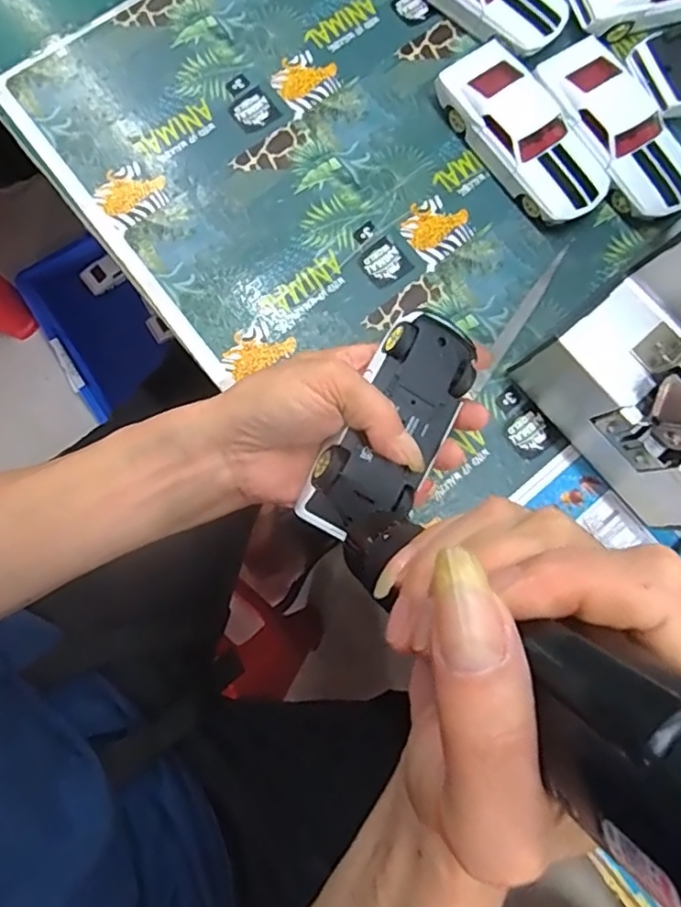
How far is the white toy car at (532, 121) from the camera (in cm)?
39.0
